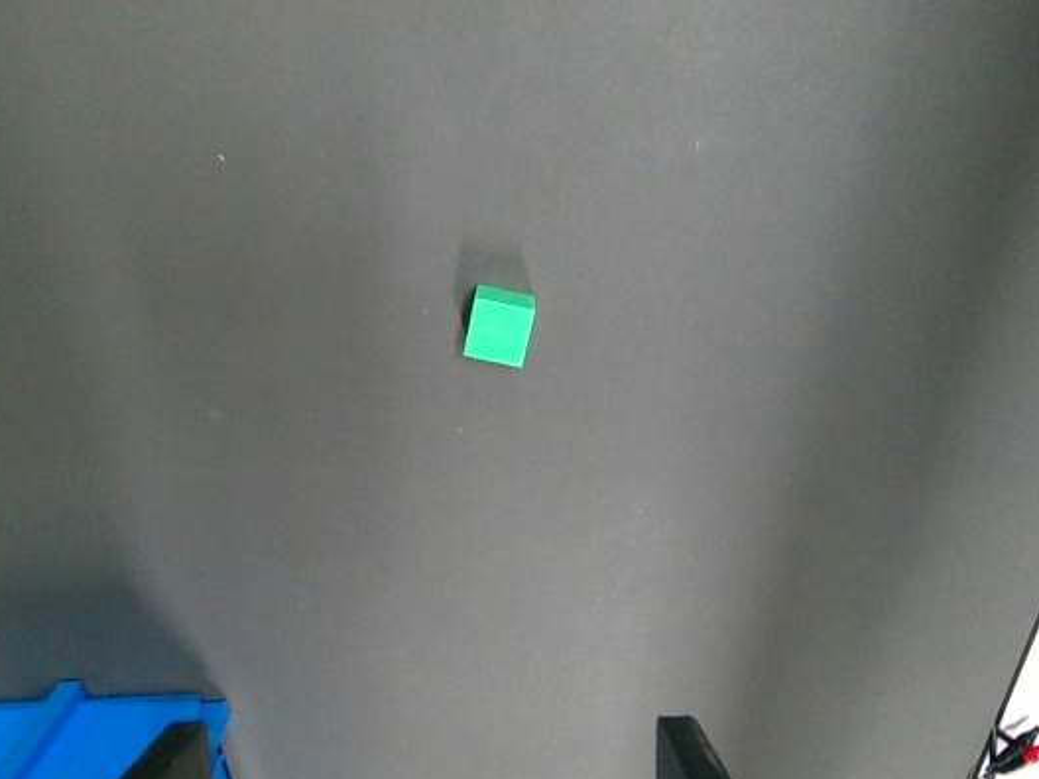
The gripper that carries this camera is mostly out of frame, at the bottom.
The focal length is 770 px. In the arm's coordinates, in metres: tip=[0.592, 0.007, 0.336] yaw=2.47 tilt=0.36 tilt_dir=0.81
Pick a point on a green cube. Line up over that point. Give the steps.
Green cube: pixel (498, 327)
Where the gripper would land: (480, 359)
Gap right in the picture ≈ 0.011 m
Gap up in the picture ≈ 0.019 m
Picture right, in the arm's axes = (cos(yaw), sin(yaw)) = (cos(2.47), sin(2.47)) = (-0.783, 0.622)
Picture up, in the arm's axes = (-sin(yaw), cos(yaw)) = (-0.622, -0.783)
Move = gap right × picture right + gap up × picture up = 0.011 × (-0.783, 0.622) + 0.019 × (-0.622, -0.783) = (-0.020, -0.008) m
New position = tip + move = (0.592, 0.007) + (-0.020, -0.008) = (0.572, -0.001) m
Length of the move = √((-0.020)² + (-0.008)²) = 0.022 m
Already lined up (within 0.02 m)? 0.022 ≥ 0.02, so no
